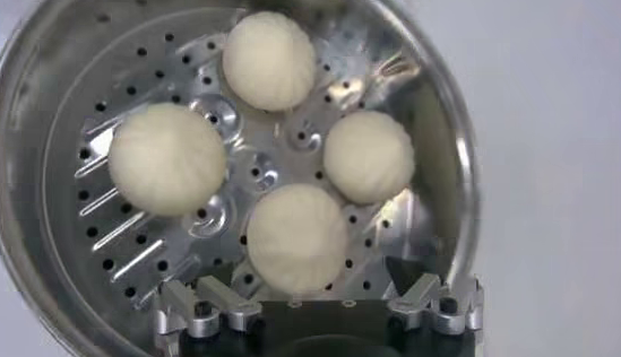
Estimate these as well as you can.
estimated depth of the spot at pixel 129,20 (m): 0.268
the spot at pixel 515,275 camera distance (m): 0.404
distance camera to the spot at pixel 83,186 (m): 0.240
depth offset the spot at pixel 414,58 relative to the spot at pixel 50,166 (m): 0.056
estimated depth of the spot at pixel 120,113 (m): 0.261
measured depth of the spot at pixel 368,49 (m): 0.312
